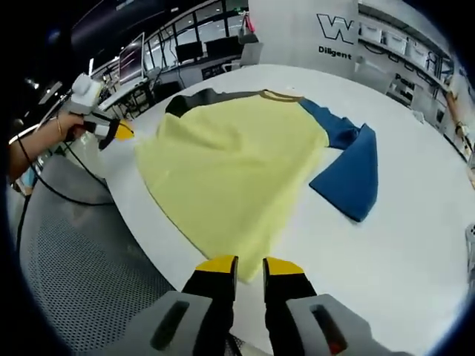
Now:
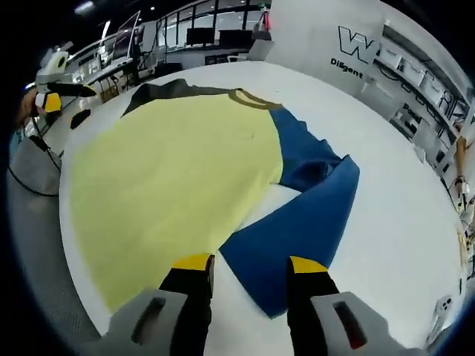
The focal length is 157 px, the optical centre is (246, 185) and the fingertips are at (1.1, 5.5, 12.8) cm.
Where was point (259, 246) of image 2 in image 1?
[333, 182]
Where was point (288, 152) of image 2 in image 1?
[327, 127]
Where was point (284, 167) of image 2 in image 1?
[329, 136]
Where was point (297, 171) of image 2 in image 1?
[338, 137]
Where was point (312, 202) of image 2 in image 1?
[354, 154]
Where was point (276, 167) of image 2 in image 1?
[324, 136]
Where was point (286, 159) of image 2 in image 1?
[328, 131]
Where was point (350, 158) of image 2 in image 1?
[367, 125]
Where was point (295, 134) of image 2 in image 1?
[324, 116]
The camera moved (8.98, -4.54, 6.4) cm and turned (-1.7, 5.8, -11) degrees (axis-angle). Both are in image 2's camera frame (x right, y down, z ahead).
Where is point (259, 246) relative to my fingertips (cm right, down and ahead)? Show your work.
Same point in image 1: (333, 182)
Lens distortion: too large to triangulate
Estimated depth ≈ 13.8 cm
Right of the camera ≈ 1.2 cm
Down from the camera ≈ 5.7 cm
From the fingertips = (right, down, depth) - fingertips = (1.2, 5.7, 13.8) - (1.1, 5.5, 12.8) = (0.1, 0.2, 1.0) cm
Between the fingers? maybe
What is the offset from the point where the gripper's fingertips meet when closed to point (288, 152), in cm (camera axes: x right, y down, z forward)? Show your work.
Same point in image 1: (327, 127)
Lens distortion: too large to triangulate
Estimated depth ≈ 21.4 cm
Right of the camera ≈ 5.9 cm
Down from the camera ≈ -4.7 cm
From the fingertips = (right, down, depth) - fingertips = (5.9, -4.7, 21.4) - (1.1, 5.5, 12.8) = (4.8, -10.2, 8.6) cm
Between the fingers? no
